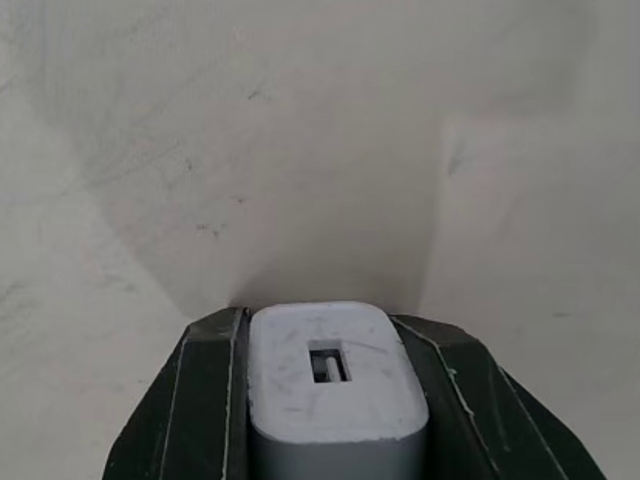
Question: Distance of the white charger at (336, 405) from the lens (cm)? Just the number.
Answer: 7.3

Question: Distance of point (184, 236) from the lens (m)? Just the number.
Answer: 0.095

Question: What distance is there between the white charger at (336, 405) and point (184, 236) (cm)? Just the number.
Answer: 3.8

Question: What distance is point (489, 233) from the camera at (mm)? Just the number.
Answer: 99

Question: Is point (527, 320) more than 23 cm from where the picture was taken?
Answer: no

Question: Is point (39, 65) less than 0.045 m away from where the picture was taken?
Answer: no

